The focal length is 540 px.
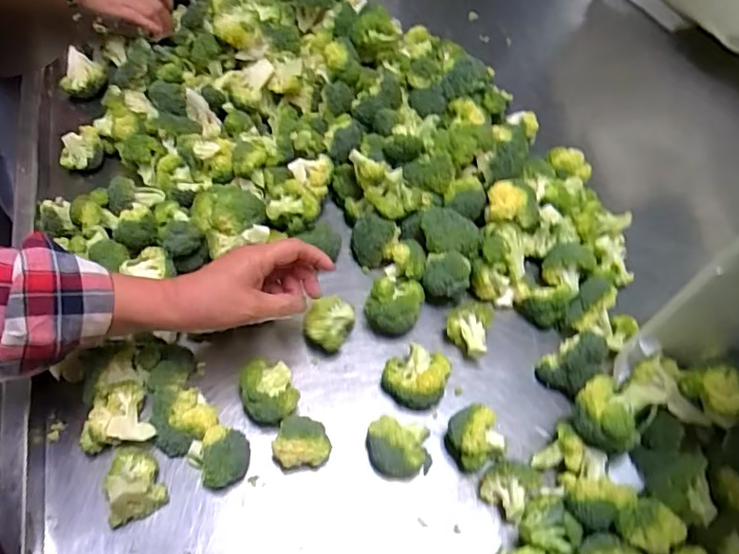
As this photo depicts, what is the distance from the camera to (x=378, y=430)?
460mm

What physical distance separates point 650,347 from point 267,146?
426mm

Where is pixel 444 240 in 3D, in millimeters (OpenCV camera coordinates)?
(75, -37, 547)

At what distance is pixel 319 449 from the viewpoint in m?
0.449

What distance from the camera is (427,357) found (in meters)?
0.506

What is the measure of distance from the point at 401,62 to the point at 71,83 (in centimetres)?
43.1

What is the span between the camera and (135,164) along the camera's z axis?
0.616 meters

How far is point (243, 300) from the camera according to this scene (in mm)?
419

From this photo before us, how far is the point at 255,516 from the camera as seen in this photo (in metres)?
0.444

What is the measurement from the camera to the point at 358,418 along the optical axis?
0.501 meters

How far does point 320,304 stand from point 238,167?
179mm

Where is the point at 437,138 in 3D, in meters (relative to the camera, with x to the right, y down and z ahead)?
(0.074, -0.150, 0.595)

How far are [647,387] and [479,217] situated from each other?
0.245 meters

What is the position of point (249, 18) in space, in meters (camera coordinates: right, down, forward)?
(-0.149, -0.320, 0.663)

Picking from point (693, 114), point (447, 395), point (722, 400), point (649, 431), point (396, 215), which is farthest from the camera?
point (693, 114)

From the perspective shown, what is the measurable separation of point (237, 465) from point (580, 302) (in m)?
0.360

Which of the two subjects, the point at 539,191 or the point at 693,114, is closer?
the point at 539,191

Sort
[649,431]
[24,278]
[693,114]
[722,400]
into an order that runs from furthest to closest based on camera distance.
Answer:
1. [693,114]
2. [649,431]
3. [722,400]
4. [24,278]

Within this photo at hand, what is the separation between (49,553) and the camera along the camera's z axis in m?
0.416

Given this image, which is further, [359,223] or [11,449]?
[359,223]

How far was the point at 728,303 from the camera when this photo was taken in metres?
0.447

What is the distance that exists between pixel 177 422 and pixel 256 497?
3.65 inches

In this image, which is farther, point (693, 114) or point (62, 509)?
point (693, 114)
